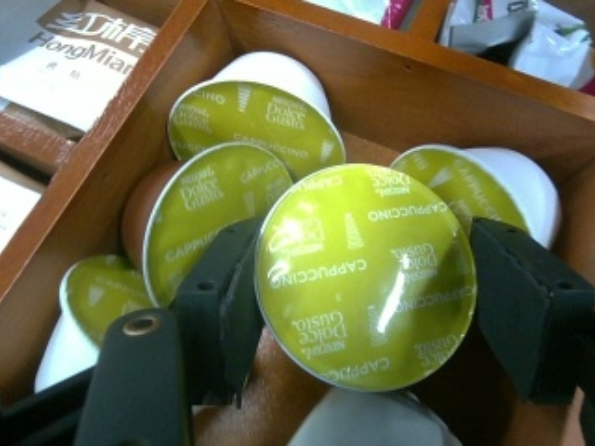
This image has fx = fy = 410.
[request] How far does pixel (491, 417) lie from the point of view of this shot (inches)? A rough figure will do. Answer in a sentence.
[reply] I'd estimate 4 inches.
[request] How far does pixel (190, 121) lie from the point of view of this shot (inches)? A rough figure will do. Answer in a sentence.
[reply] I'd estimate 5 inches.
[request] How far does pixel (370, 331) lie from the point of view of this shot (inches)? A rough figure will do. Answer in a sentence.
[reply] I'd estimate 3 inches.
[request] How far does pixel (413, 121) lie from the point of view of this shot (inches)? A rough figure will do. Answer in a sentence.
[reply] I'd estimate 5 inches.
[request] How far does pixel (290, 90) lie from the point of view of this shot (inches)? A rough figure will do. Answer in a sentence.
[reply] I'd estimate 4 inches.
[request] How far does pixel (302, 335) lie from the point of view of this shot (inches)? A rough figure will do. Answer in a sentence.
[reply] I'd estimate 3 inches.
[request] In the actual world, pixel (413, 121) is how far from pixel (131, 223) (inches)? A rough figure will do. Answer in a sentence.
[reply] I get 4 inches.
